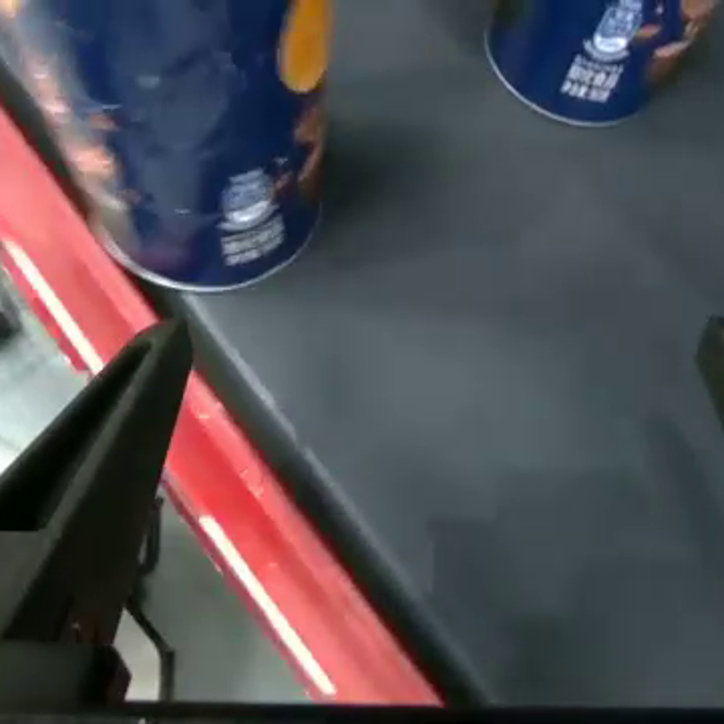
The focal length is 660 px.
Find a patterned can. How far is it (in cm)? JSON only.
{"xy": [582, 53], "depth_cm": 20.3}
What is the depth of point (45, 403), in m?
1.075
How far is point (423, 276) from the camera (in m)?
0.197
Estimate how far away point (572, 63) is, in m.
0.208
